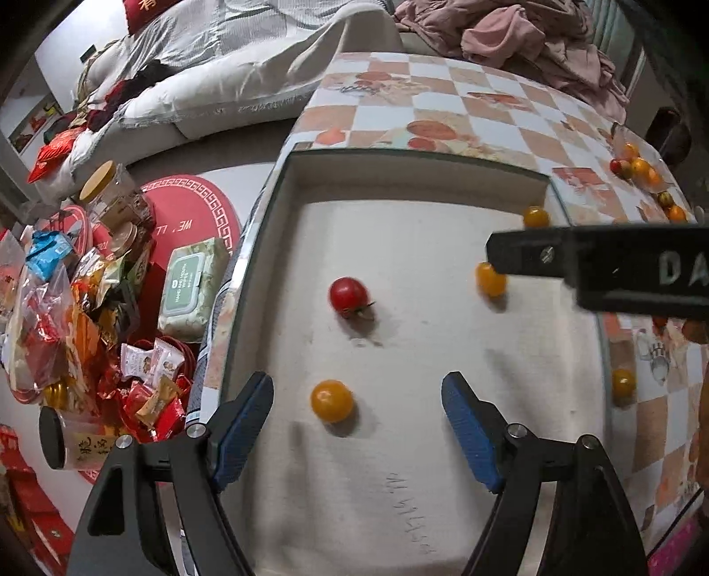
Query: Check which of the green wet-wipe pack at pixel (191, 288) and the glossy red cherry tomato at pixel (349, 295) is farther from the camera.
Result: green wet-wipe pack
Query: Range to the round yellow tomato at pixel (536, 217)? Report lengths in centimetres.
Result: 16.3
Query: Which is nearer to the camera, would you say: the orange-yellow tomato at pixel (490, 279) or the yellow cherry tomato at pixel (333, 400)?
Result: yellow cherry tomato
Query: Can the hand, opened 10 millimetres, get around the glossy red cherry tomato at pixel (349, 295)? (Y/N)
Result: N
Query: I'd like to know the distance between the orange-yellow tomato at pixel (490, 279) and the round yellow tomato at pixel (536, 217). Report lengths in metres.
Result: 0.077
